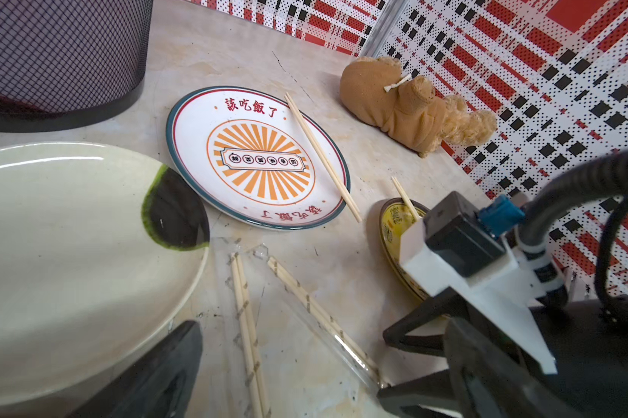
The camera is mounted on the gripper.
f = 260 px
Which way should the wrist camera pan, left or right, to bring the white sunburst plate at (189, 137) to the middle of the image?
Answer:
Left.
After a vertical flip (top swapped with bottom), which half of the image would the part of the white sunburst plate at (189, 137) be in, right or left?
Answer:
Left.
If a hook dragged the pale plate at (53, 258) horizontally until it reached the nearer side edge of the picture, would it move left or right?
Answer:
Left.
